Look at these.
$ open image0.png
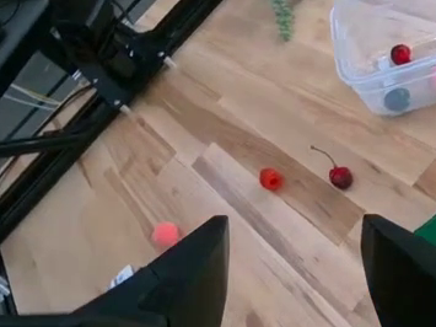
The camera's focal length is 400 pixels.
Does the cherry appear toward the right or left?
right

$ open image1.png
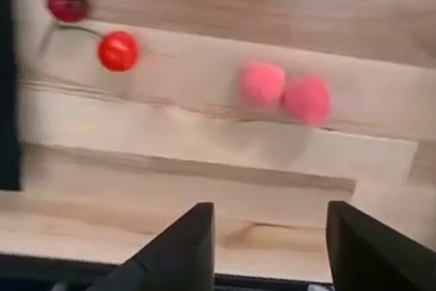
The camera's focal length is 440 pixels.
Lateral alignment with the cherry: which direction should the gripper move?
left

